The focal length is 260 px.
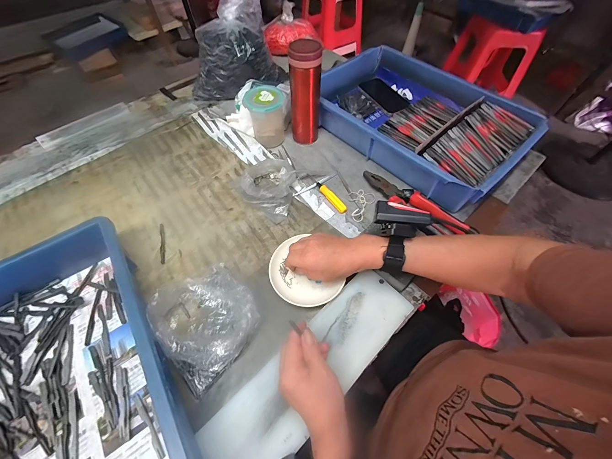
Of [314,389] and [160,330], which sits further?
[160,330]

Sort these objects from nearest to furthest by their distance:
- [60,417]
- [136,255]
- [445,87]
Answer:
[60,417] < [136,255] < [445,87]

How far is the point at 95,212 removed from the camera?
0.49 meters

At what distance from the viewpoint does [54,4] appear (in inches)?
69.57

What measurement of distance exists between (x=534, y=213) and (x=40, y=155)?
1.90 meters

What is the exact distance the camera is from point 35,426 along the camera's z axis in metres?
0.31

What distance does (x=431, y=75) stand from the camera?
0.63 metres

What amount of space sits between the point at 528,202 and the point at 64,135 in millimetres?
1872

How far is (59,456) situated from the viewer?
0.960ft

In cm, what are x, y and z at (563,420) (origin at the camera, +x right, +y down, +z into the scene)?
(17.5, 13.0, 17.7)

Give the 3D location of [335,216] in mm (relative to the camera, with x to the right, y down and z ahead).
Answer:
(56, -23, 482)

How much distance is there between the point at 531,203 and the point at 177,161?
64.66 inches

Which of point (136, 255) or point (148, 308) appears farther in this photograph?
point (136, 255)

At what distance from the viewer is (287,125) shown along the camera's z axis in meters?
0.60

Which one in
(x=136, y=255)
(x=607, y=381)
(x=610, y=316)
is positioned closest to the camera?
(x=607, y=381)

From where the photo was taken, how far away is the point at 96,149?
1.903ft

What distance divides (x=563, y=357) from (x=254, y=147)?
0.57m

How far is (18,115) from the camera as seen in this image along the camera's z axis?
1.83 m

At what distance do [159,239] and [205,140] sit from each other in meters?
0.26

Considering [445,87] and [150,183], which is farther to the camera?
[445,87]

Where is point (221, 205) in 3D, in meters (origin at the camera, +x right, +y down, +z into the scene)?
(-0.161, -0.047, 0.496)

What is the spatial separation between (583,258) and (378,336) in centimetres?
23.0

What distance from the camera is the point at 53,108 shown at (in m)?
1.94
